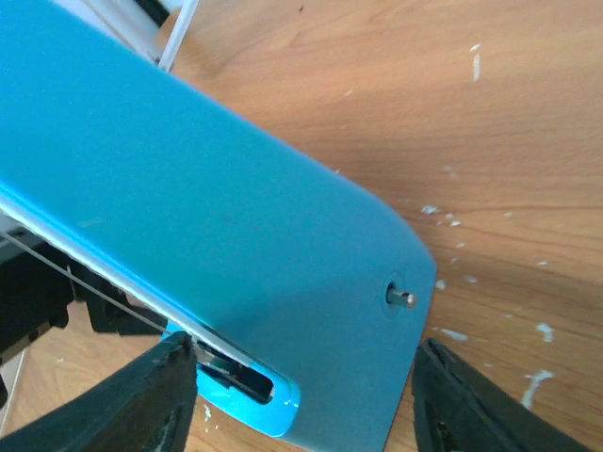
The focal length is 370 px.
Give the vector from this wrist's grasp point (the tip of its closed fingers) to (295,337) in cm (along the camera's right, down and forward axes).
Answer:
(-0.3, 0.1, 1.4)

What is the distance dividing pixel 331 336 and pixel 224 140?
0.07m

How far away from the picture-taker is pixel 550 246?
0.16 m

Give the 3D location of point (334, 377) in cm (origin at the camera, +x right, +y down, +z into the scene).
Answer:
(1.1, 5.2, 12.5)

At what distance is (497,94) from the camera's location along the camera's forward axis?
0.21 meters

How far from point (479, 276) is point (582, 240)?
0.04m

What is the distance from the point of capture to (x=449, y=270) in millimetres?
178

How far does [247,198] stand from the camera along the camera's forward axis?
0.10 meters

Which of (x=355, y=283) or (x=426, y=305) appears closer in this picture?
(x=355, y=283)

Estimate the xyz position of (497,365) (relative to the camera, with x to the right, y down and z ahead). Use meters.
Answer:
(0.080, 0.057, 0.148)

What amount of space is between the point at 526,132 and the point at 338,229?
0.13 metres

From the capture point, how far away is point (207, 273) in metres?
0.09

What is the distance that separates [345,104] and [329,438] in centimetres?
23.0

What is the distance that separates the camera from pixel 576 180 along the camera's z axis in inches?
6.59

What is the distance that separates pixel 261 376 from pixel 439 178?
5.65 inches

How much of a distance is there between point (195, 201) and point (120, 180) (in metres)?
0.02

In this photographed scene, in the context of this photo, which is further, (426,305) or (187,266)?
(426,305)

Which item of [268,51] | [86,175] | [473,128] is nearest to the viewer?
[86,175]

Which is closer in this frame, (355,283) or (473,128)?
(355,283)

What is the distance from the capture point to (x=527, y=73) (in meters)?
0.21

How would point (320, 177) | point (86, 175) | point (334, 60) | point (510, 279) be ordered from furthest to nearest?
point (334, 60) > point (510, 279) > point (320, 177) > point (86, 175)

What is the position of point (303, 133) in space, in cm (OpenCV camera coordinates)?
(0.2, -7.2, 29.4)

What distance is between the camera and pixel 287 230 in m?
0.11

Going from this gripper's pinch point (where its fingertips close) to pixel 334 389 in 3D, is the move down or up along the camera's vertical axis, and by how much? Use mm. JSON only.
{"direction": "down", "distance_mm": 24}

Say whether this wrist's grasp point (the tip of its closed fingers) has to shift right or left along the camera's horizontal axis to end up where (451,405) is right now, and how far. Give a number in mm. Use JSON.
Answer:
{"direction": "right", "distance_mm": 29}

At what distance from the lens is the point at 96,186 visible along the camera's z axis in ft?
0.24

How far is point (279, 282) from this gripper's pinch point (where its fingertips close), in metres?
0.02
